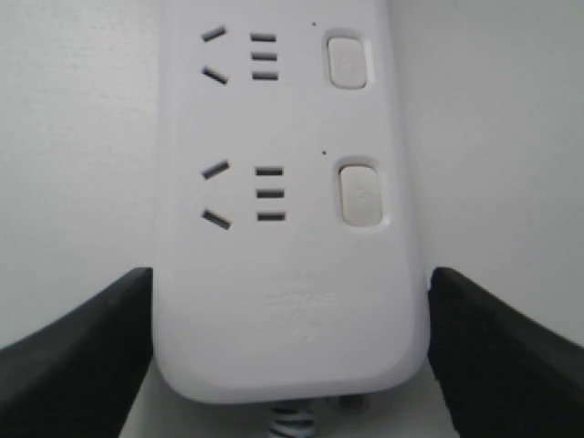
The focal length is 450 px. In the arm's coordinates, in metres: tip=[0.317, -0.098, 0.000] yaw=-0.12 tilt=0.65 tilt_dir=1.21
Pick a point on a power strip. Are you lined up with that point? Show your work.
Power strip: at (290, 283)
Going straight down, the gripper lands at: (296, 318)
Gap right in the picture ~ -0.003 m
Gap up in the picture ~ 0.009 m
Picture right, in the arm's axes = (cos(yaw), sin(yaw)) = (cos(-0.12), sin(-0.12)) = (0.993, -0.120)
Picture up, in the arm's axes = (-sin(yaw), cos(yaw)) = (0.120, 0.993)
Move = gap right * picture right + gap up * picture up = -0.003 * (0.993, -0.120) + 0.009 * (0.120, 0.993) = (-0.002, 0.009) m
New position = tip + move = (0.317, -0.098) + (-0.002, 0.009) = (0.315, -0.089) m
Length of the move = sqrt((-0.002)**2 + 0.009**2) = 0.009 m
Lined up (within 0.02 m)? 0.009 < 0.02, so yes
